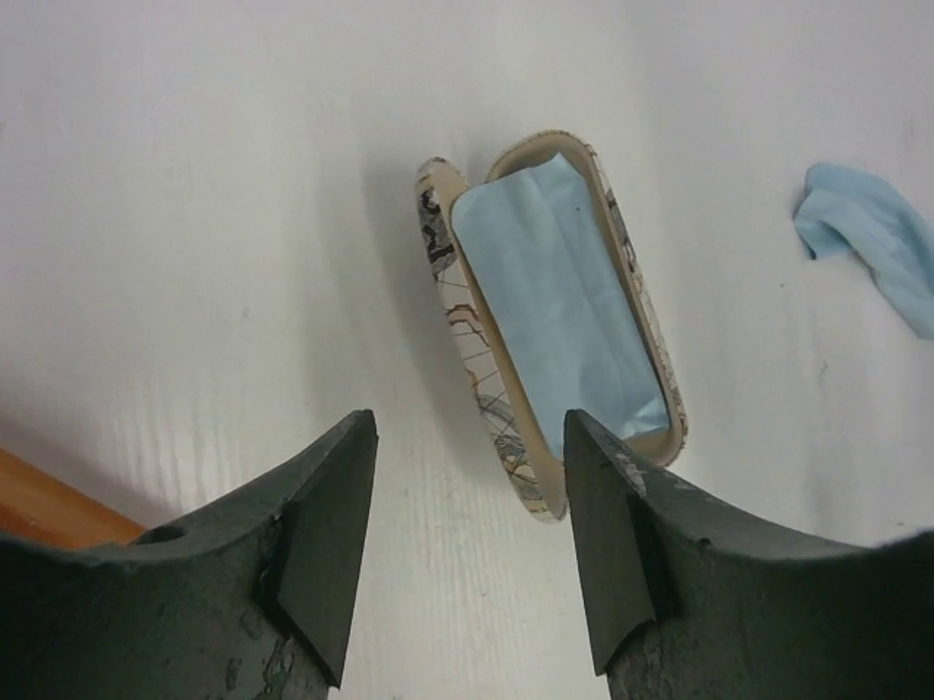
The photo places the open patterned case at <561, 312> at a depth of 27.0 cm.
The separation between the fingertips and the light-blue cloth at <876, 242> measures 32.2 cm.
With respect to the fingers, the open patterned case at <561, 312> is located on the right.
